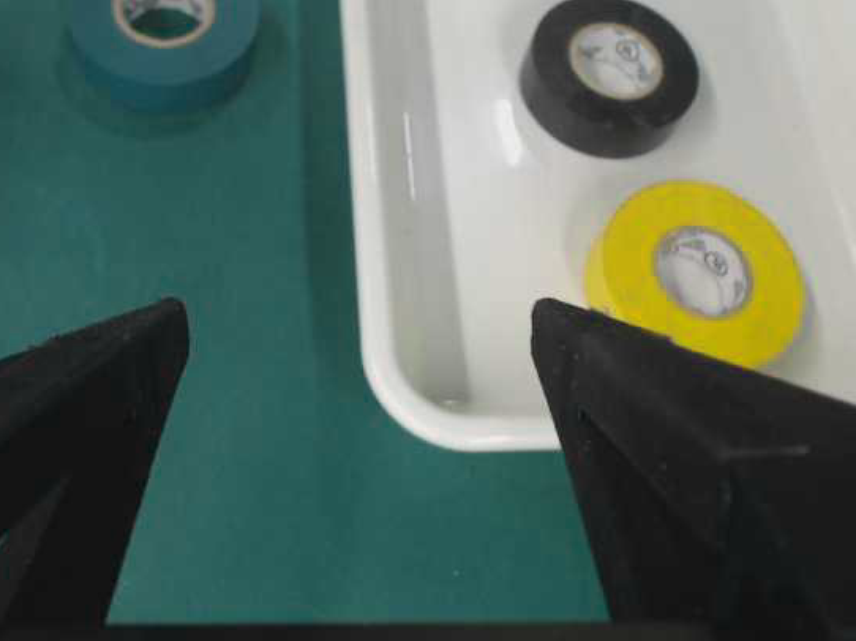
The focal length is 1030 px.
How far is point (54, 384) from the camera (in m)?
0.110
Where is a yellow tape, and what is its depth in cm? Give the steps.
Position in the image: (738, 311)
Edges: (608, 227), (803, 309)
Size in the image = sqrt((803 - 608)**2 + (309 - 227)**2) = 212 px
Physical size ~ 7.3 cm
Distance from the camera = focal length * physical size / size in the image = 1030 * 7.3 / 212 = 35.5 cm
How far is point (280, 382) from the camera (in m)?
0.334
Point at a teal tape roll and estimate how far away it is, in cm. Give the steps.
Position in the image: (187, 67)
Edges: (68, 26), (256, 26)
Size in the image = 256 - 68 = 188 px
Physical size ~ 6.6 cm
Distance from the camera = focal length * physical size / size in the image = 1030 * 6.6 / 188 = 36.2 cm
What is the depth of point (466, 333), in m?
0.351
